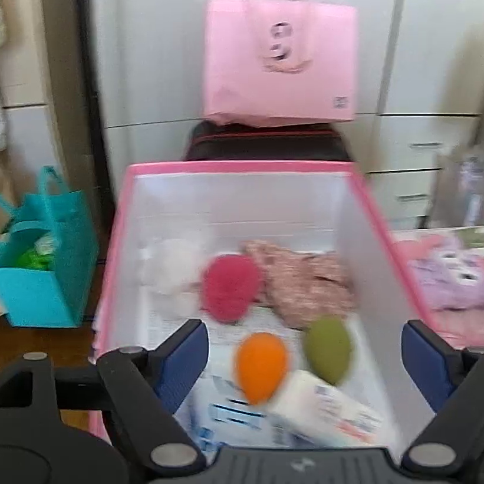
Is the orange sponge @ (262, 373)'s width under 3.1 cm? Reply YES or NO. NO
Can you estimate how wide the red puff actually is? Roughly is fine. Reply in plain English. The width of the red puff is 6 cm.
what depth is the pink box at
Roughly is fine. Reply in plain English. In this image, the depth of the pink box is roughly 39 cm.
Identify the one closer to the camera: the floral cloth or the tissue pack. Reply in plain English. In the comparison between the floral cloth and the tissue pack, the closer to the camera is the tissue pack.
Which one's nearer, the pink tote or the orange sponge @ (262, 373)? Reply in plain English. In this photo, of the pink tote and the orange sponge @ (262, 373), the one closer to the camera is the orange sponge.
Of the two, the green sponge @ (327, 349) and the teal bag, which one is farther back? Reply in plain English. Of the green sponge @ (327, 349) and the teal bag, the one with the larger depth is the teal bag.
